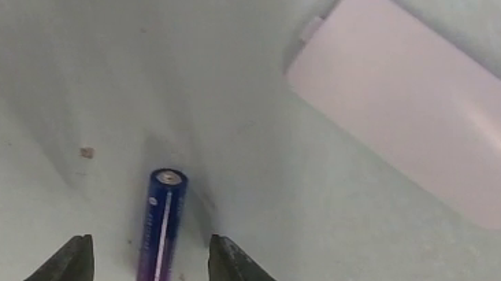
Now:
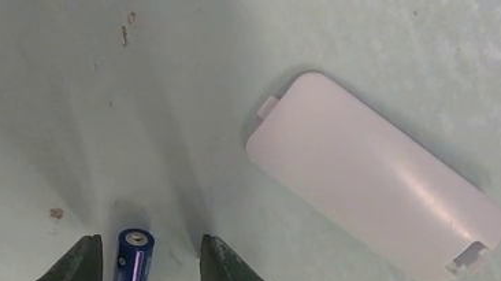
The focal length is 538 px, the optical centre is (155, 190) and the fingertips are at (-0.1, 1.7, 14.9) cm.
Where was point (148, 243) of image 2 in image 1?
[181, 183]
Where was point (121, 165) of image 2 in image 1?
[154, 97]
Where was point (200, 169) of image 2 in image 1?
[238, 100]
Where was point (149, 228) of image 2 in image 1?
[183, 167]
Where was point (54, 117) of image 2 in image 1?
[84, 47]
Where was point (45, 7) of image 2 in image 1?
out of view
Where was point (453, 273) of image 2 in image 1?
out of view
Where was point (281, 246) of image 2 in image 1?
[323, 188]
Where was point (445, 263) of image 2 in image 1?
out of view
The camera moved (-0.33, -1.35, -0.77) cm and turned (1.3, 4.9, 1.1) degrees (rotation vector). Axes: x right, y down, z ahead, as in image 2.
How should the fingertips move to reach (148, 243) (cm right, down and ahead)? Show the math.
In image 1: (181, 183)
Lens distortion: small
Without the rotation = (181, 183) rotated by (-1.3, -4.9, -1.1) degrees = (135, 195)
Disparity in y = 195 − 243 = -48 px
Pixels from centre = 195 − 190 = 5 px
Depth = (focal length × move down − pixels from centre × move ahead) ÷ disparity = (538 × (-1.35) − 5 × (-0.77)) ÷ (-48) = (-726.3 − (-3.85)) ÷ (-48) = -722.45 ÷ (-48) = 15.1 cm
Right of the camera = (x − centre x) × depth ÷ focal length = (148 − 155) × 15.1 ÷ 538 = -0.2 cm
Down from the camera = (y − centre y) × depth ÷ focal length = (243 − 190) × 15.1 ÷ 538 = 1.5 cm
Offset = (right, down, depth) − fingertips = (-0.2, 1.5, 15.1) − (-0.1, 1.7, 14.9) = (-0.1, -0.2, 0.2) cm
Would closing now pinch that exact spot? yes
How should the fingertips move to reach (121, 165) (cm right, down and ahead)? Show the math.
In image 1: (154, 97)
Lens distortion: small
Without the rotation = (154, 97) rotated by (-1.3, -4.9, -1.1) degrees = (106, 110)
Disparity in y = 110 − 165 = -55 px
Pixels from centre = 110 − 190 = -80 px
Depth = (focal length × move down − pixels from centre × move ahead) ÷ disparity = (538 × (-1.35) − (-80) × (-0.77)) ÷ (-55) = (-726.3 − 61.6) ÷ (-55) = -787.9 ÷ (-55) = 14.3 cm
Right of the camera = (x − centre x) × depth ÷ focal length = (121 − 155) × 14.3 ÷ 538 = -0.9 cm
Down from the camera = (y − centre y) × depth ÷ focal length = (165 − 190) × 14.3 ÷ 538 = -0.7 cm
Offset = (right, down, depth) − fingertips = (-0.9, -0.7, 14.3) − (-0.1, 1.7, 14.9) = (-0.8, -2.4, -0.6) cm
Would closing now pinch that exact spot? no
